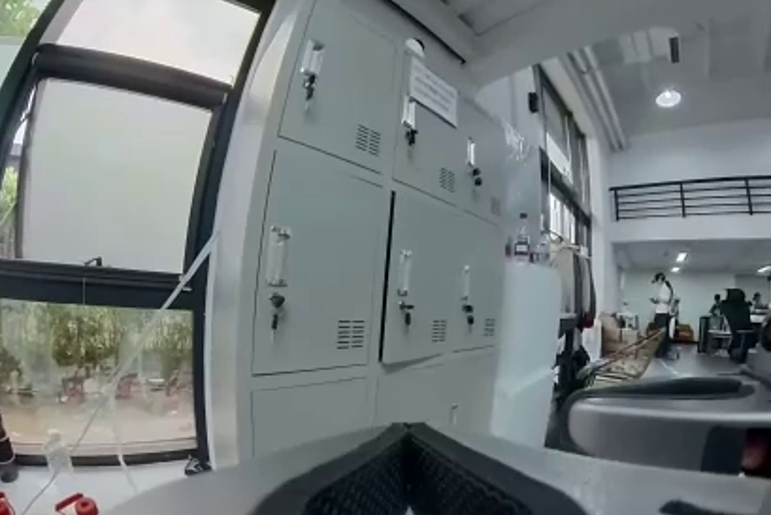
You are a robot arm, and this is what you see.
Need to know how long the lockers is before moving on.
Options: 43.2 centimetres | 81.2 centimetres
43.2 centimetres
